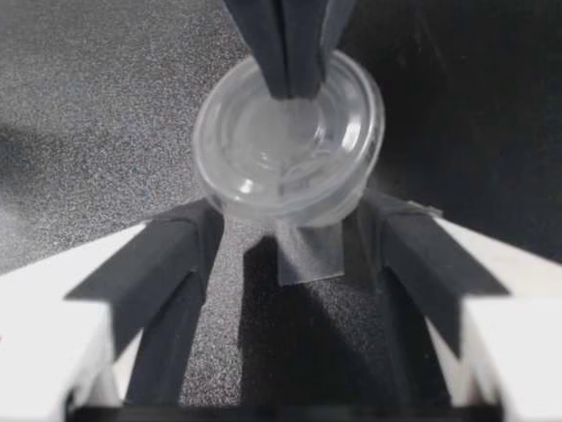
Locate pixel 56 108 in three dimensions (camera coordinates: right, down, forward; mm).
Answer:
(-77, -35, 212)

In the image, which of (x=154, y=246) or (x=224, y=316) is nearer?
(x=154, y=246)

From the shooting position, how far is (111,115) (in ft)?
0.662

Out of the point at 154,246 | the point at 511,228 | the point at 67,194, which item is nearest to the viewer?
the point at 154,246

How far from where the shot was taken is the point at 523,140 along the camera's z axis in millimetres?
153

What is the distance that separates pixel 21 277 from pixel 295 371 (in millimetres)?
90

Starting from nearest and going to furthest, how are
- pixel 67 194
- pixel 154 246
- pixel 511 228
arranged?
1. pixel 154 246
2. pixel 511 228
3. pixel 67 194

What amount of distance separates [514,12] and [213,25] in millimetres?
91

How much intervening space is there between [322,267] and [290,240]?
0.47 inches

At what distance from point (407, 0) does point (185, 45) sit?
0.072m

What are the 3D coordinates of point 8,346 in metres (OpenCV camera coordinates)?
(-0.027, 0.014, 0.062)

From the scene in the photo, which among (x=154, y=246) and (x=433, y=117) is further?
(x=433, y=117)

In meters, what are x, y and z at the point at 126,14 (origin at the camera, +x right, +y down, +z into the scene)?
(-0.054, -0.069, 0.215)

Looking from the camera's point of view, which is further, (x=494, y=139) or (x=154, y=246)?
(x=494, y=139)

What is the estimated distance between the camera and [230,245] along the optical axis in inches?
6.76

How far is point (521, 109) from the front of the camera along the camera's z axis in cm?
15.6

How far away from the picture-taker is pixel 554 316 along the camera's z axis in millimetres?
64

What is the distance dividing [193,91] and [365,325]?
91mm

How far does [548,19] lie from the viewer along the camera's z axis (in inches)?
6.35

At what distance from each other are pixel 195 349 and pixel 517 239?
0.087 metres

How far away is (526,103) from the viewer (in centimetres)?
15.6

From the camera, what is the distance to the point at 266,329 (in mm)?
160

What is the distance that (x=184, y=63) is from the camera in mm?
198
